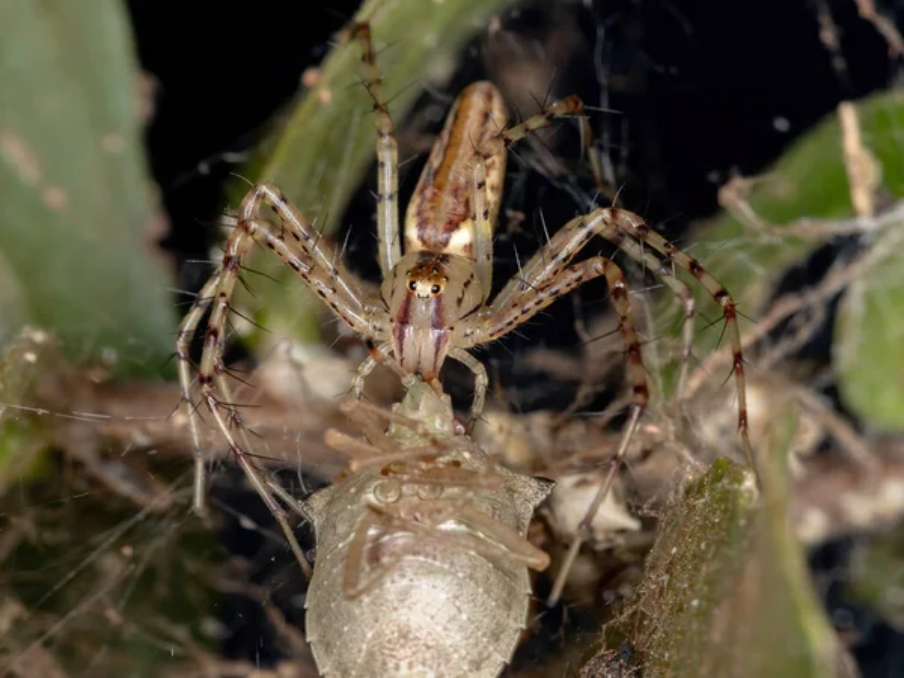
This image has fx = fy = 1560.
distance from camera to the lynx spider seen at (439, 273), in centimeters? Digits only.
3.8
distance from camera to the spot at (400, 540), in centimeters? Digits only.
3.0
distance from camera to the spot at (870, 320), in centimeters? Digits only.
3.7
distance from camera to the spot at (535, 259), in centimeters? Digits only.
3.9
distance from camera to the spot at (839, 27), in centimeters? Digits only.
4.5
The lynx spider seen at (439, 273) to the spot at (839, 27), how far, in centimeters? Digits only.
1.5
